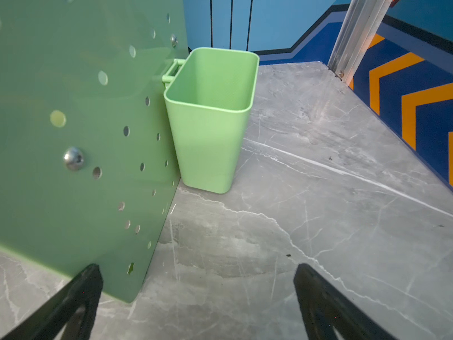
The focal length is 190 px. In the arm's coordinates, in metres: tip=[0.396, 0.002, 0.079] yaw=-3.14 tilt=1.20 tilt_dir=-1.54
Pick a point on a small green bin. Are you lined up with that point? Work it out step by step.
Small green bin: at (209, 91)
Spot straight below the gripper: (204, 300)
Error right in the picture ~ 0.013 m
Error up in the picture ~ 0.164 m
Picture right, in the arm's axes = (cos(yaw), sin(yaw)) = (cos(-3.14), sin(-3.14)) = (-1.000, -0.002)
Picture up, in the arm's axes = (-sin(yaw), cos(yaw)) = (0.002, -1.000)
Move = error right * picture right + error up * picture up = 0.013 * (-1.000, -0.002) + 0.164 * (0.002, -1.000) = (-0.013, -0.164) m
New position = tip + move = (0.396, 0.002) + (-0.013, -0.164) = (0.383, -0.162) m
Length of the move = sqrt((-0.013)**2 + (-0.164)**2) = 0.165 m
Lined up (within 0.02 m)? 0.165 >= 0.02, so no
